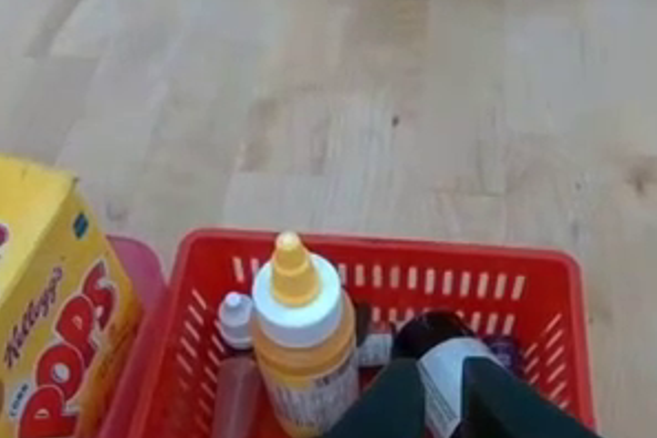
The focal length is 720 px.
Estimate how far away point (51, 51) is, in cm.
42.0
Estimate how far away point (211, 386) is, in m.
0.28
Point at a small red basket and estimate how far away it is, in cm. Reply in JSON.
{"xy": [512, 290], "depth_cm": 28.5}
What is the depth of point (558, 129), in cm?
38.3
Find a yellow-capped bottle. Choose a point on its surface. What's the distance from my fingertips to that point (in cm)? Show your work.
Where the fingertips would meet: at (435, 382), depth ~ 11.0 cm
Yellow-capped bottle: at (301, 328), depth ~ 21.1 cm
Ahead = object depth - fingertip depth = 21.1 - 11.0 = 10.1 cm
Right of the fingertips ~ -3.0 cm
Down from the fingertips ~ 0.2 cm
Total distance = sqrt(ahead**2 + right**2 + down**2) = sqrt(10.1**2 + (-3.0)**2 + 0.2**2) = 10.5 cm
